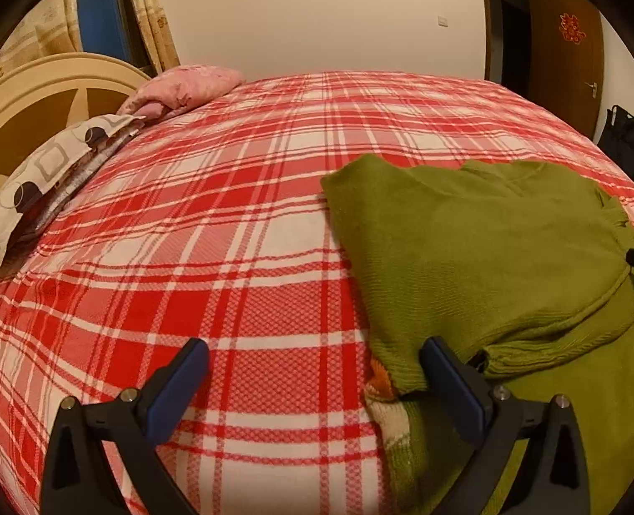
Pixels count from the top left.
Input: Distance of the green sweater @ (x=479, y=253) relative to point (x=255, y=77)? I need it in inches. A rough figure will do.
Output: roughly 74 in
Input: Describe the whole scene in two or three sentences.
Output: A bedroom is seen from behind two dark gripper jaws, with a bed covered in a red and white plaid spread. A green knitted garment lies on the right side of the bed, and pillows are near the curved headboard on the left. In the background are a plain pale wall with a switch, patterned curtains, and a brown door with a red decoration.
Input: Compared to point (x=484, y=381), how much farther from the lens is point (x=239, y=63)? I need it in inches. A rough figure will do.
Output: roughly 49 in
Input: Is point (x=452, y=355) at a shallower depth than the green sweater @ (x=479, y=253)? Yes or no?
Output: yes
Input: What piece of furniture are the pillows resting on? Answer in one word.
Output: Bed
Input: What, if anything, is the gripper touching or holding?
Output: Green fabric, at the right jaw
